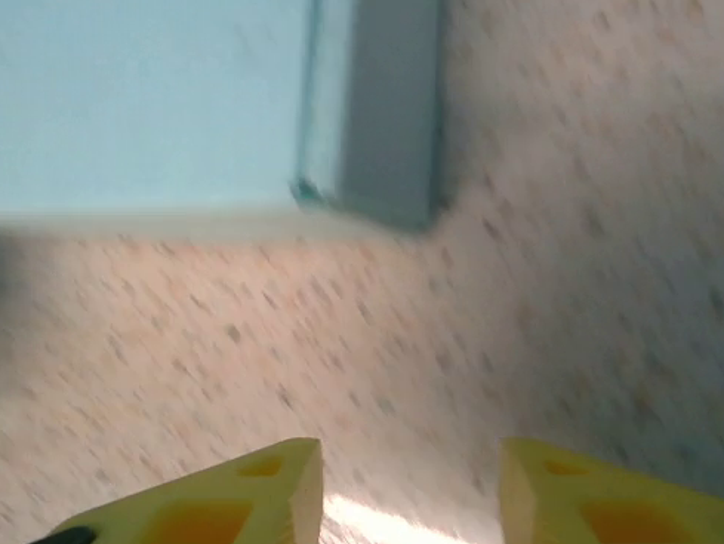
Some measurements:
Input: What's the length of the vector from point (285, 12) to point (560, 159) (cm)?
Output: 6.1 cm
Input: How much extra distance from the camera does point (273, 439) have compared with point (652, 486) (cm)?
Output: 8.2 cm
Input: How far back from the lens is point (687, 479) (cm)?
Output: 10.2 cm
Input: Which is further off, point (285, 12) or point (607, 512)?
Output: point (285, 12)
